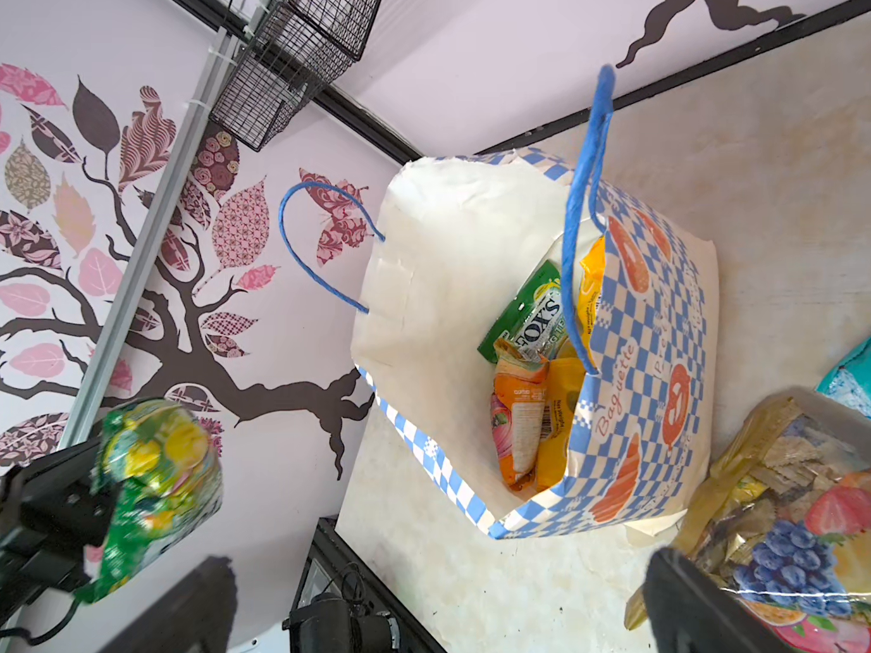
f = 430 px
how far to the orange-yellow packet at <517, 402> from the fingertips
Estimated at 33.9 cm.
What is the separation between the fingertips and the fruit-candy packet at <854, 565>?
Distance is 27.9 cm.
How far to the side of the end effector does the green packet at <529, 323> lie?
Looks like 10.5 cm to the right.
How far past the fingertips, in the pointing direction, is the green packet at <529, 323>?
Approx. 41.2 cm.
